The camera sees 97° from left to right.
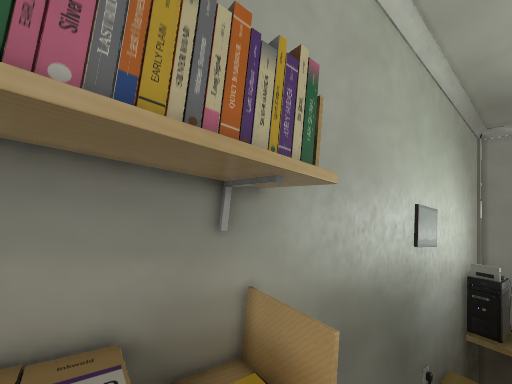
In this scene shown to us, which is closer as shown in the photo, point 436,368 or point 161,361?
point 161,361

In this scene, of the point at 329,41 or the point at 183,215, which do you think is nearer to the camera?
the point at 183,215

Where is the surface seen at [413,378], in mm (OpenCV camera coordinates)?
(798, 945, 1157)

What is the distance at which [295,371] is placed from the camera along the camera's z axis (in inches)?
16.05

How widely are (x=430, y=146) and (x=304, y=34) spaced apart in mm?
1170

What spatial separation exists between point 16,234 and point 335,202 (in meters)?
0.759

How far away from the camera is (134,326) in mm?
401

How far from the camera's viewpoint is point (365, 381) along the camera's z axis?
0.872 meters

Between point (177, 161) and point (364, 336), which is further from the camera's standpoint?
point (364, 336)

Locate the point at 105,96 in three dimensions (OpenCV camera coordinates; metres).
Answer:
(-0.130, -0.083, 0.197)

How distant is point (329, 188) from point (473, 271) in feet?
6.301

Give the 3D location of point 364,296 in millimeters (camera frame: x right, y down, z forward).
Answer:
(419, 403, 881)

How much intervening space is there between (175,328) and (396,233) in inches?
40.56

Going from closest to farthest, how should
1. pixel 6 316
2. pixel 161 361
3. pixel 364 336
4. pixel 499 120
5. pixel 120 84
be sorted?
pixel 120 84, pixel 6 316, pixel 161 361, pixel 364 336, pixel 499 120

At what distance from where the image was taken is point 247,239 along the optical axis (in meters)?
0.552

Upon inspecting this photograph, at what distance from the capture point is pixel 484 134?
2.248 m

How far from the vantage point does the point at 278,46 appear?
0.359 meters

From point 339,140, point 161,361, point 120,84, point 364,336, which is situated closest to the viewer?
point 120,84

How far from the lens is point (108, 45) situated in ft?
0.723

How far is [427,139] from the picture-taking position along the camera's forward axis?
1363 millimetres

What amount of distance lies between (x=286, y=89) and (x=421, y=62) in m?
1.439

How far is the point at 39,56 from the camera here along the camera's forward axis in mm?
190

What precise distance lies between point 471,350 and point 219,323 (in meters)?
2.601
